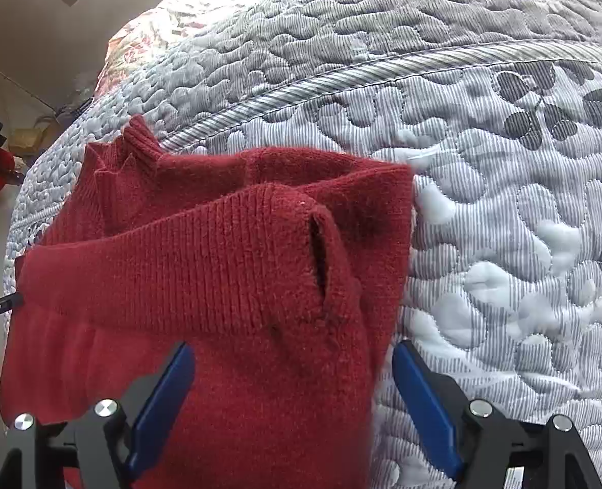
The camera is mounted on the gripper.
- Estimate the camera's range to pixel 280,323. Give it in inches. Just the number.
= 5.2
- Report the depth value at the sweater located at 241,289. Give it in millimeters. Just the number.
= 140
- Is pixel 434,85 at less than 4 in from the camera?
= no
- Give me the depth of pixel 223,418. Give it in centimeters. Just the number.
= 13.2
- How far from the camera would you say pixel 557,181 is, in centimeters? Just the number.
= 9.9
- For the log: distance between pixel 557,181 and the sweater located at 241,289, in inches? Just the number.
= 5.9
